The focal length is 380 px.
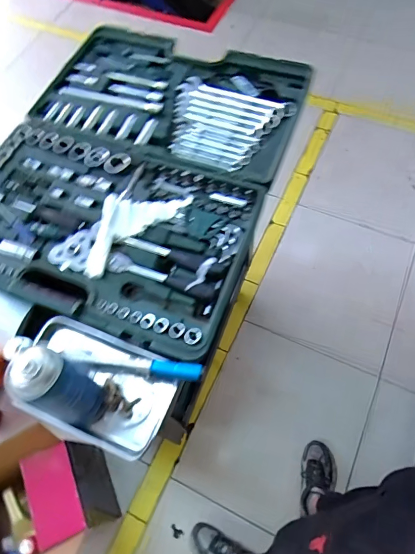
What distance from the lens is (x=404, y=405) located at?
1.356m

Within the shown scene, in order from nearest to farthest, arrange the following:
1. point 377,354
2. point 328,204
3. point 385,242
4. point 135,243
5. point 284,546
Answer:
point 135,243, point 284,546, point 377,354, point 385,242, point 328,204

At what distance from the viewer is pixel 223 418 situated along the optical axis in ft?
4.479

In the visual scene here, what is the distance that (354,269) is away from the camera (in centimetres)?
155.0

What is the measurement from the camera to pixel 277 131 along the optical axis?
0.768 m

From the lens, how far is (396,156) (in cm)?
171.3

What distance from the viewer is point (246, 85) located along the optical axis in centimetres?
81.0

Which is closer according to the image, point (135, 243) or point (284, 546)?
point (135, 243)

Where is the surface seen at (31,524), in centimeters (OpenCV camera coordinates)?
(-46.4, 65.1, 99.9)

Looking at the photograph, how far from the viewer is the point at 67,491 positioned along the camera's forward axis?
3.289ft

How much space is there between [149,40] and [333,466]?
130.7 cm

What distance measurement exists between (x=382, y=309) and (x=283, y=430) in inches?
23.90

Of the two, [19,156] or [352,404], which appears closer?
[19,156]

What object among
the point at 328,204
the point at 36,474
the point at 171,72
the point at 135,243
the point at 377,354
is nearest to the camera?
the point at 135,243

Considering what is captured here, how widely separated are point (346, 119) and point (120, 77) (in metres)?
1.293

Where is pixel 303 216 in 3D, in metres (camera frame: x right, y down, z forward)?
(0.425, -0.266, 1.683)

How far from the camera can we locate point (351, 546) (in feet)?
1.596

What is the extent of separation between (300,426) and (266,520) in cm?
31.6

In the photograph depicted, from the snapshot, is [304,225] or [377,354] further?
[304,225]

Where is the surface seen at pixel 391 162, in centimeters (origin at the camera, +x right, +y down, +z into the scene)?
(82.9, -51.4, 171.5)

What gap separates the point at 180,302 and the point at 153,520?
969mm

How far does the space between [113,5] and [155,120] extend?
4.571 feet

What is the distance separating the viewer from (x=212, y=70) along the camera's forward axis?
79.9 centimetres
